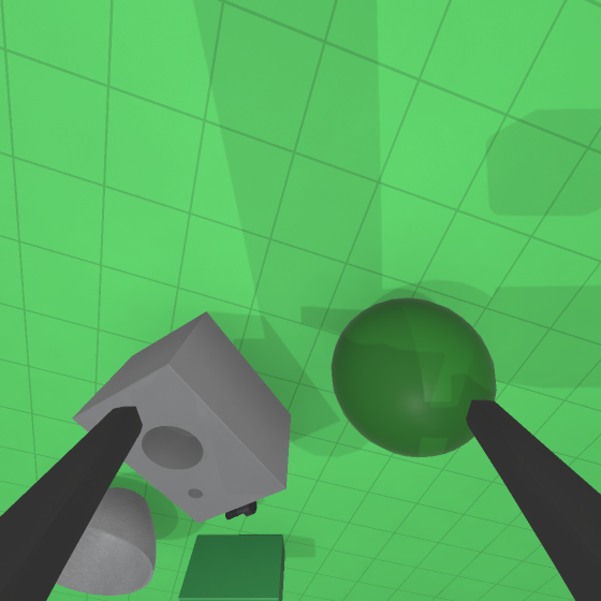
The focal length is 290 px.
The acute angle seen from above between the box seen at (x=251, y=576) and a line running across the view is 3°.
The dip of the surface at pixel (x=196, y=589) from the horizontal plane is 90°.
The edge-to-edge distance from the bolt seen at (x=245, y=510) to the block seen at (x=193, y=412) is 5 centimeters.
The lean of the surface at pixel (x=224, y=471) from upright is 90°.
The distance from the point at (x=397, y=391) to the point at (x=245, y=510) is 18 centimeters.
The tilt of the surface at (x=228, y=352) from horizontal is 90°.
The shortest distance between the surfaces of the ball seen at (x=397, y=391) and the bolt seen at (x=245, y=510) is 13 centimeters.
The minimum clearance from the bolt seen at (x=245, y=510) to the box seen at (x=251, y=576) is 3 centimeters.
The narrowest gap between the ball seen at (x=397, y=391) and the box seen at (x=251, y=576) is 16 centimeters.
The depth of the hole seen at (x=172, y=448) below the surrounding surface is 2 centimeters.
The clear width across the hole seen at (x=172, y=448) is 3 centimeters.
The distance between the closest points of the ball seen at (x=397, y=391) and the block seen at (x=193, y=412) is 4 centimeters.
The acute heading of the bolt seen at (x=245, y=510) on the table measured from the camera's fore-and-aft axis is 53°.
